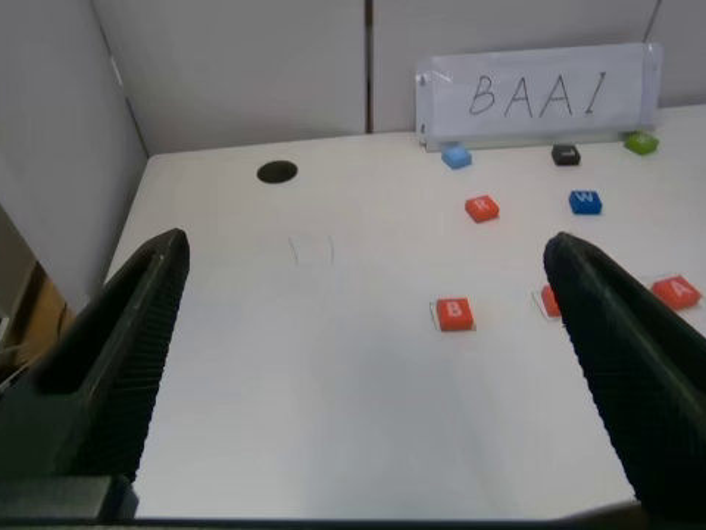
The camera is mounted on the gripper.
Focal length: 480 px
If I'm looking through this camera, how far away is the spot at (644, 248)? 55.6 cm
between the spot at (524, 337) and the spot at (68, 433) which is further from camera the spot at (524, 337)
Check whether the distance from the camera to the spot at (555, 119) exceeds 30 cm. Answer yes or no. yes
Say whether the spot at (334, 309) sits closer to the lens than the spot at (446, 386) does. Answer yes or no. no
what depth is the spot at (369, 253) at 55.7 cm
